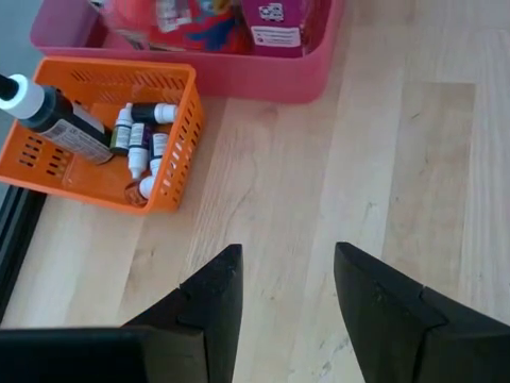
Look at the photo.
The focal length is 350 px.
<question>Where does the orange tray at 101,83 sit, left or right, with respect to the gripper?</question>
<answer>left</answer>
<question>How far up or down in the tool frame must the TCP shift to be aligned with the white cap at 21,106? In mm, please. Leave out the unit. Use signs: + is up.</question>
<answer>33</answer>
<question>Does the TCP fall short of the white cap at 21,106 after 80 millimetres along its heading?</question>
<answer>Yes</answer>
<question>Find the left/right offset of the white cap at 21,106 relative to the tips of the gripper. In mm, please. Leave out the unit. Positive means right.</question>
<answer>-167</answer>
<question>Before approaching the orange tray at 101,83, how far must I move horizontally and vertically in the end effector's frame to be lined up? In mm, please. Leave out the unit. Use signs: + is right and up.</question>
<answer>[-143, 45]</answer>
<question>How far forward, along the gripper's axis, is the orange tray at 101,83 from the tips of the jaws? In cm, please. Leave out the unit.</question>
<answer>21.4</answer>
